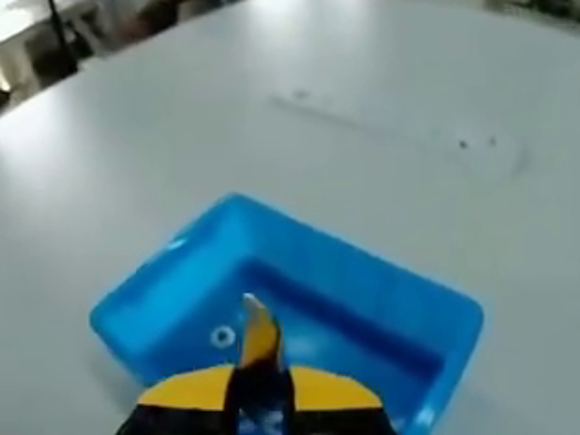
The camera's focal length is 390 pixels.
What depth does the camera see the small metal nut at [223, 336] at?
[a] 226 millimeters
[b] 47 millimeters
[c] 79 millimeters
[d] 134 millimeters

[a]

